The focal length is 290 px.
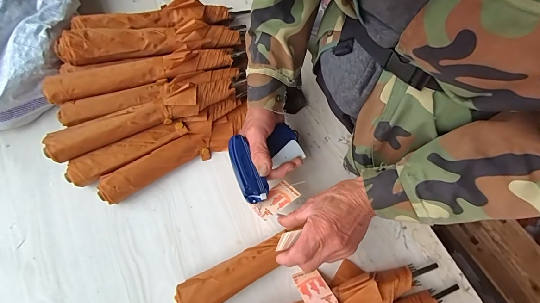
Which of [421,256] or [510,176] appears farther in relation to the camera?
[421,256]

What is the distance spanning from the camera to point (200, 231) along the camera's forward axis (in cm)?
46.6

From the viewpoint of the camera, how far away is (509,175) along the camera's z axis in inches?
12.31

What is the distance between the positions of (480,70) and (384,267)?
0.343 meters

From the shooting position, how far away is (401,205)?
14.50 inches

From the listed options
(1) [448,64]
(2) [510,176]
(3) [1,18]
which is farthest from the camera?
(3) [1,18]

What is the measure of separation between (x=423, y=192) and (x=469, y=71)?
16.2 centimetres

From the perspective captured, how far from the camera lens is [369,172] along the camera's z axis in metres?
0.396

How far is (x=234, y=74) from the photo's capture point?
52.7 cm

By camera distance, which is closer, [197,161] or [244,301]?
[244,301]

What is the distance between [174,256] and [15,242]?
0.235m

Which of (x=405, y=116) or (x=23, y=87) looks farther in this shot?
(x=23, y=87)

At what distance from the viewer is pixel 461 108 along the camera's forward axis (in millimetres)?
350

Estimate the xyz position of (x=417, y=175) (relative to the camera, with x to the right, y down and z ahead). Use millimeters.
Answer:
(179, 29, 356)

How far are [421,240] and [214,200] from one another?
13.90 inches

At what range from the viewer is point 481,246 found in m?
0.673

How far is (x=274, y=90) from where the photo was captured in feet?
1.497

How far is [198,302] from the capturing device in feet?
1.260

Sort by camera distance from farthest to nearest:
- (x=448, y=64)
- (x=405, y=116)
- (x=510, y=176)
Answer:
(x=405, y=116) → (x=510, y=176) → (x=448, y=64)

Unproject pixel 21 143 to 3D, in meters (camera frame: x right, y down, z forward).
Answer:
(-0.431, -0.014, 0.498)

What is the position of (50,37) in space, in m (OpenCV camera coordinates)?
(-0.374, -0.194, 0.491)

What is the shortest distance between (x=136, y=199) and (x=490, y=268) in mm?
752

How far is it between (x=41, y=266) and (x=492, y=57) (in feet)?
1.910
